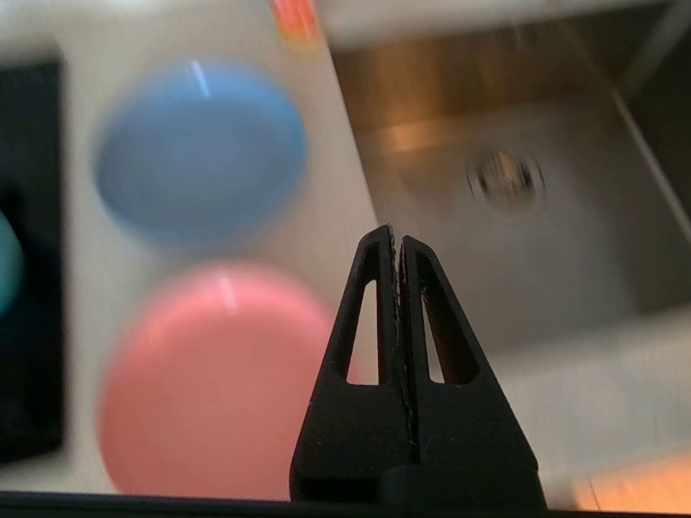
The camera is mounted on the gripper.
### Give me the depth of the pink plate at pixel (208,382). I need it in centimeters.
38.6 cm

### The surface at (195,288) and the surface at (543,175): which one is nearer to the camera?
the surface at (195,288)

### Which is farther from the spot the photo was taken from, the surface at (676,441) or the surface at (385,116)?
the surface at (385,116)

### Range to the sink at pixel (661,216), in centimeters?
69.6 cm

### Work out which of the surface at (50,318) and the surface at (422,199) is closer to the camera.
the surface at (50,318)

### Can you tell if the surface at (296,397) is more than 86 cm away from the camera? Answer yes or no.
no

